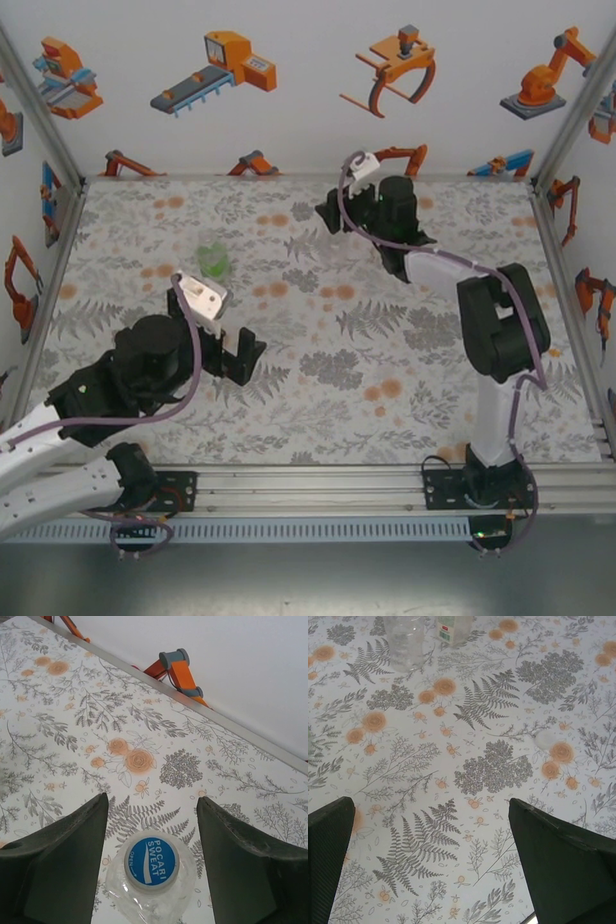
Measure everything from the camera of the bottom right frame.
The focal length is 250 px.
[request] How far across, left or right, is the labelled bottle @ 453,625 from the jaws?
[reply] 4.0 centimeters right.
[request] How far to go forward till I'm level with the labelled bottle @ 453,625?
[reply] Approx. 42.0 centimeters.
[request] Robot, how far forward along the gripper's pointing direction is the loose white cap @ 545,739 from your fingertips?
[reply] Approx. 24.1 centimeters.
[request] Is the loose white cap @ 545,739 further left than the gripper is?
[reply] No.
